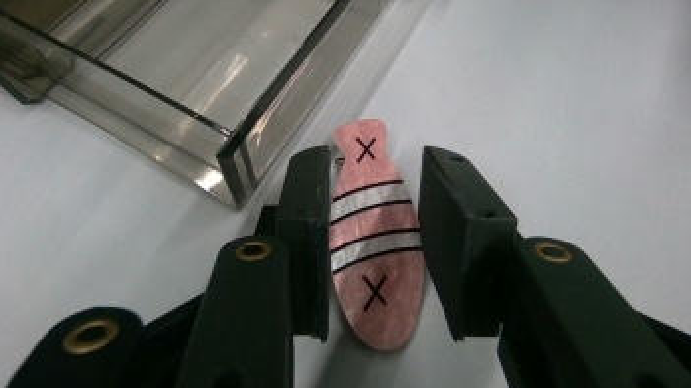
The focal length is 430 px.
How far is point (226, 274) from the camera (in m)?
0.06
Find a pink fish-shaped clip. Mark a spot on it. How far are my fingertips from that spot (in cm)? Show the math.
Where the fingertips would meet: at (375, 185), depth ≈ 11.4 cm
Pink fish-shaped clip: at (377, 268), depth ≈ 9.0 cm
Forward = object depth - fingertip depth = 9.0 - 11.4 = -2.4 cm
Right of the fingertips ≈ -0.2 cm
Down from the fingertips ≈ 1.6 cm
Straight-line distance = √(forward² + right² + down²) = √((-2.4)² + (-0.2)² + 1.6²) = 2.9 cm
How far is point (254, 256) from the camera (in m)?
0.06
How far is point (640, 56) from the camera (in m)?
0.14
